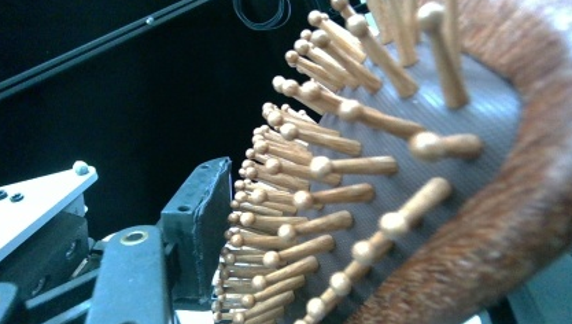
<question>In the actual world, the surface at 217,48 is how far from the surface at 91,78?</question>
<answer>~49.6 cm</answer>
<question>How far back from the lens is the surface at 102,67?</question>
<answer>~100.6 cm</answer>
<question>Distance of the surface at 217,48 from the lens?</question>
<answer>~126.3 cm</answer>
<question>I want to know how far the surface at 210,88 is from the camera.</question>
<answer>~126.8 cm</answer>
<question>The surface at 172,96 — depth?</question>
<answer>~117.4 cm</answer>
